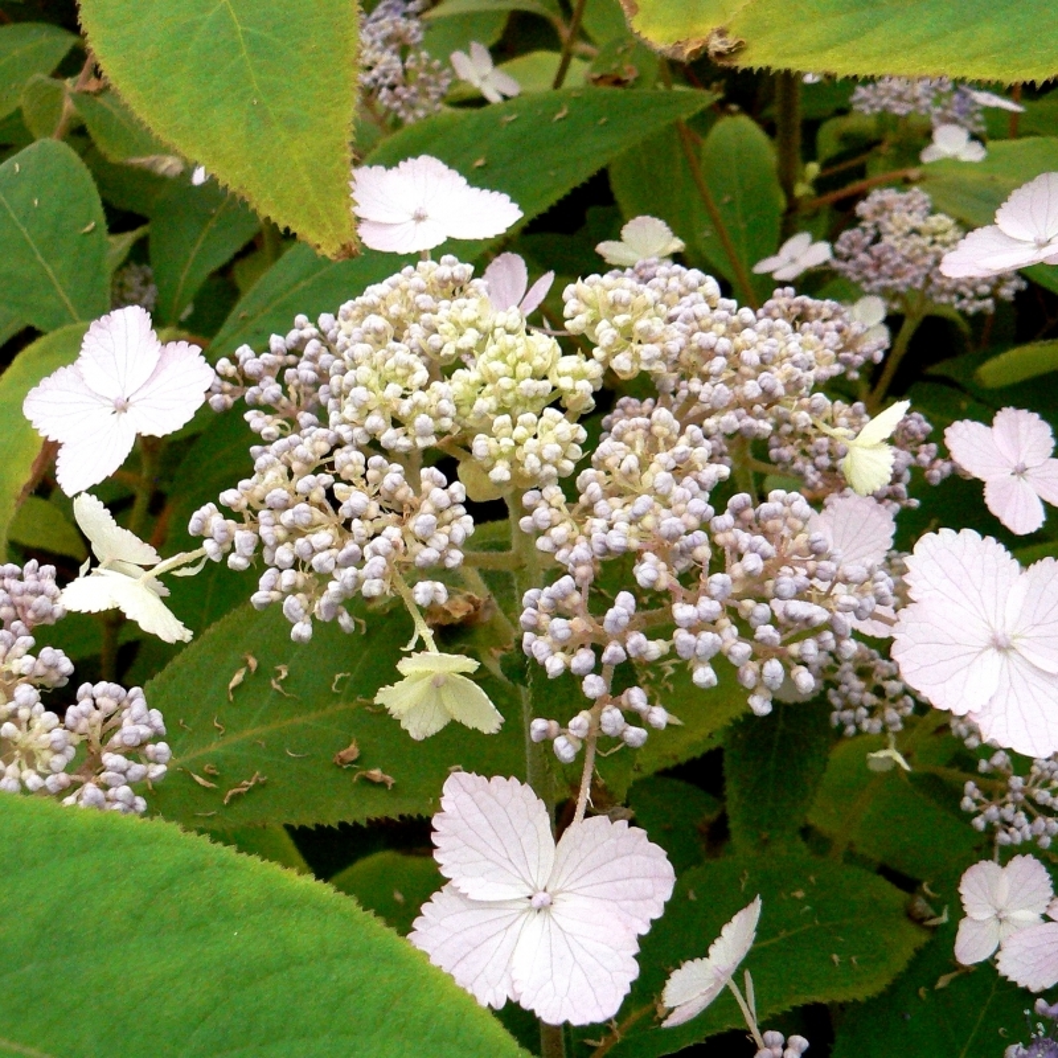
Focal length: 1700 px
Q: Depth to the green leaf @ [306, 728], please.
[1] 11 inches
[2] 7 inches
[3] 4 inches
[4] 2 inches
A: 1
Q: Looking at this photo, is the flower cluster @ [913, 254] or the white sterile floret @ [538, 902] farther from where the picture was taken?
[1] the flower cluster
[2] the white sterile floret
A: 1
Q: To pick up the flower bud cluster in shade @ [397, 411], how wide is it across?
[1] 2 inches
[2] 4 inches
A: 1
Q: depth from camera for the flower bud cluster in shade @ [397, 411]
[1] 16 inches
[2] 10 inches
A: 2
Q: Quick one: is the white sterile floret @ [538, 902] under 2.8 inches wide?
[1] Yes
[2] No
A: 1
